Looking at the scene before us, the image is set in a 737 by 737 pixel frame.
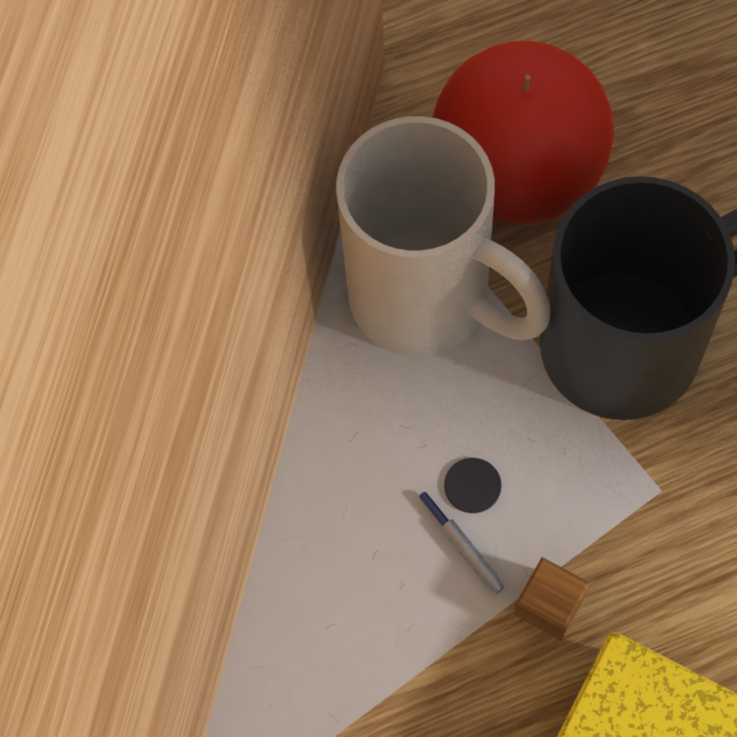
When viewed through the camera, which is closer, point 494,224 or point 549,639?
point 549,639

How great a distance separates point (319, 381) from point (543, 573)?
14.1 cm

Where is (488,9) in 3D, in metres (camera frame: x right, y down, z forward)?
(0.061, -0.181, 0.861)

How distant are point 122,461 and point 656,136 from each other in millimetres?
420

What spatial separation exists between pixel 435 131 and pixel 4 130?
1.284 feet

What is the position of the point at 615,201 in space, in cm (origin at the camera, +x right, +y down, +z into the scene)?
(10.5, -7.1, 72.9)

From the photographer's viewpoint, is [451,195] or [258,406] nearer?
[258,406]

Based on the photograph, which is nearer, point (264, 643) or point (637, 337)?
point (637, 337)

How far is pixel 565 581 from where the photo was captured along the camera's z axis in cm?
72.7

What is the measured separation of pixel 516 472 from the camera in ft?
2.526

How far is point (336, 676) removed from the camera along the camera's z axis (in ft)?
2.424

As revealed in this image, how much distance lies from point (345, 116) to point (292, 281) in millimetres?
92

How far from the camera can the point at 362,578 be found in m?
0.754

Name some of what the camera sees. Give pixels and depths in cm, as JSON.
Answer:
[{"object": "plug", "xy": [464, 546], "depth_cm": 75.1}, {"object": "mug", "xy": [421, 209], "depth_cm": 79.0}]

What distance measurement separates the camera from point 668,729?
0.688m

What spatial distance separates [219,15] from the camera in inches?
19.75

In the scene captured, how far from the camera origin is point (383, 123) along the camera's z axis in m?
0.716

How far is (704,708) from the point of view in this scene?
69.1 cm
